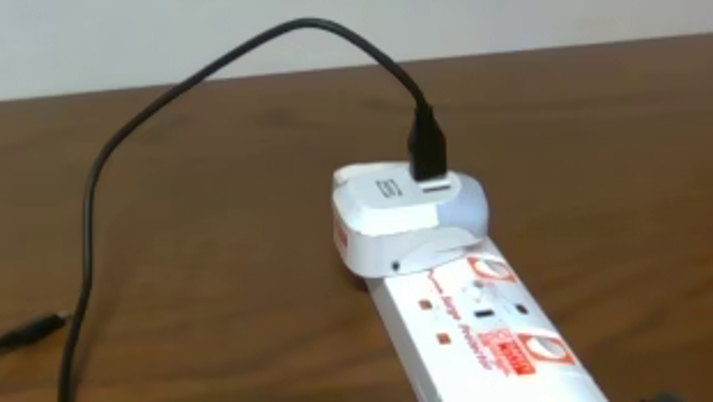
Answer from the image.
1. What's the z-distance of point 661,325 from the camera?
36.8 cm
2. Given point 518,79 and point 171,400, return the one farther from the camera.
Point 518,79
3. Give me the depth of point 180,189.
45.4 cm
4. What is the depth value of point 1,138?
50.5 cm
5. Could you check if point 83,51 is closer to the camera than 90 cm? Return a boolean.
True
